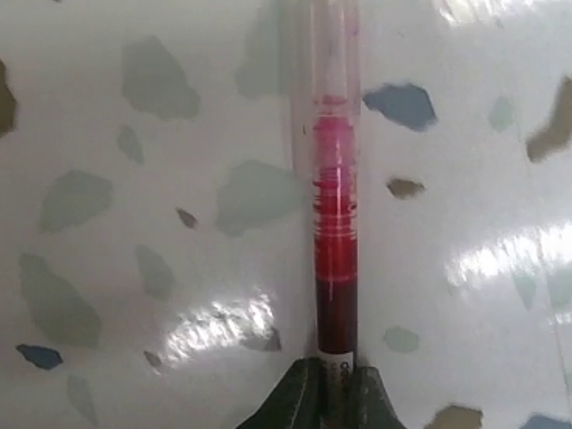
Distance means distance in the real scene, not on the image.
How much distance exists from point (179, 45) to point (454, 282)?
3.15 inches

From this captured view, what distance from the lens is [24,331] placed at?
0.158m

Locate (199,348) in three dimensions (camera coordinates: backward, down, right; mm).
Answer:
(-153, 34, -21)

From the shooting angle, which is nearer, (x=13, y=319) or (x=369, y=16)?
(x=369, y=16)

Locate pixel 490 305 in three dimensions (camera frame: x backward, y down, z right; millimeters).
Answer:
(-139, 22, 49)

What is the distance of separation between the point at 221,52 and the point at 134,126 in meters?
0.026

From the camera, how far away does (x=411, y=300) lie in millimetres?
141

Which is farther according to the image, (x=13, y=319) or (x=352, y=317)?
(x=13, y=319)

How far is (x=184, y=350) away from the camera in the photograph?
153 millimetres

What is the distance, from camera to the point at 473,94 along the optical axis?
0.128 metres

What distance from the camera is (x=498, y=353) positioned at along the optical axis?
0.141 meters

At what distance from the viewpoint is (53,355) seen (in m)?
0.159

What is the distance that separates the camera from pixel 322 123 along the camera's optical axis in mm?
133

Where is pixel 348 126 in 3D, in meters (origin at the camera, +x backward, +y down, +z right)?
(-0.132, -0.019, 0.014)

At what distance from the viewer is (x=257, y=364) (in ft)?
0.497

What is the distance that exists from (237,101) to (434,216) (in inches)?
1.98

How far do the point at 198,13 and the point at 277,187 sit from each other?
39 millimetres

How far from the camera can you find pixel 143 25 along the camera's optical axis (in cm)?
13.6

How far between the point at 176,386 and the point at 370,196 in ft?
0.229
